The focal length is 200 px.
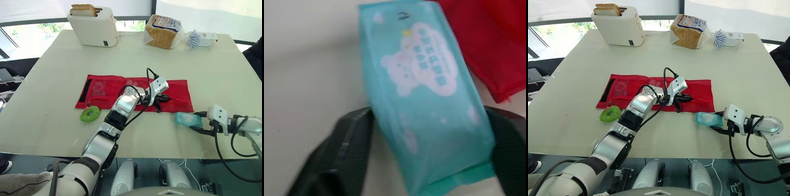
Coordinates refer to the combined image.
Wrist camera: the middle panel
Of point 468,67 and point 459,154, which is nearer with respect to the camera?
point 459,154

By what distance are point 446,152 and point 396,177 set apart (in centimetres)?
2.7

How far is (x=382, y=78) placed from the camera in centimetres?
8.9

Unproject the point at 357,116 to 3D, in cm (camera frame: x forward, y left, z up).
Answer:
(8.6, 1.6, -0.8)

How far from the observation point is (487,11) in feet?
0.358

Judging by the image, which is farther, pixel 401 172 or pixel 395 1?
pixel 395 1

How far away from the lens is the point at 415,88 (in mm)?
86

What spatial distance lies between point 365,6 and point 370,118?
0.059 meters

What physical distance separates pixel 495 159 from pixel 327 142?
0.064 m

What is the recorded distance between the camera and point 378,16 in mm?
103

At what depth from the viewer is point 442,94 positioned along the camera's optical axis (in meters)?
0.084

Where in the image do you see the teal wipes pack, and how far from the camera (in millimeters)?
(419,81), 87 millimeters

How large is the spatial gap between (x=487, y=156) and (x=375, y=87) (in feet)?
0.181

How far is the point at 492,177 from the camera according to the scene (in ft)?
0.287

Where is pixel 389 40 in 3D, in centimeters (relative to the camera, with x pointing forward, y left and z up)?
(9.6, 0.2, 2.7)

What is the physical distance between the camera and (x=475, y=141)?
3.08 inches

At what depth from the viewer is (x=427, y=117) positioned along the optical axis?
3.17 inches
